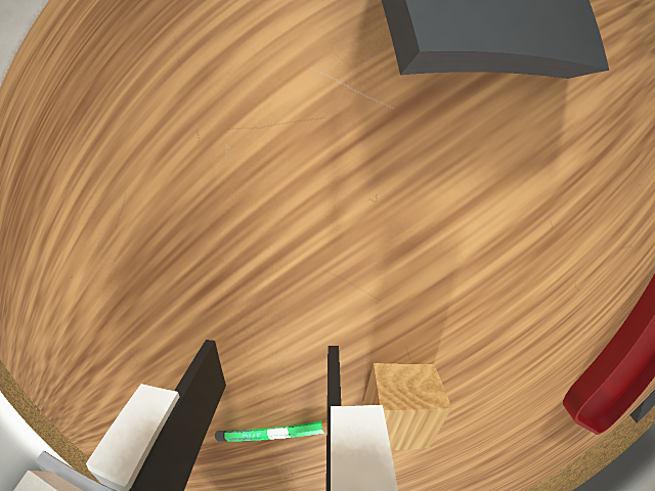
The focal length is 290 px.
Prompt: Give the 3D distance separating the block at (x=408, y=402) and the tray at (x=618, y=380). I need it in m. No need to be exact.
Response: 0.24 m

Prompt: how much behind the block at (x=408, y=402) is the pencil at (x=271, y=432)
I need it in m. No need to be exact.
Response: 0.04 m

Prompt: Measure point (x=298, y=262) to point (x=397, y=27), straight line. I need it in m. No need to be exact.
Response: 0.10 m

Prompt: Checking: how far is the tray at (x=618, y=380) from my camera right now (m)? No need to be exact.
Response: 0.14 m

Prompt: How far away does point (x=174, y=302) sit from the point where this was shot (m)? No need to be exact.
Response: 0.13 m

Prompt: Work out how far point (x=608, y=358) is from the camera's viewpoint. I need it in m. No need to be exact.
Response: 0.13 m

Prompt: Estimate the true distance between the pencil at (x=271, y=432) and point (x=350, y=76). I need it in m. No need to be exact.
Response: 0.19 m

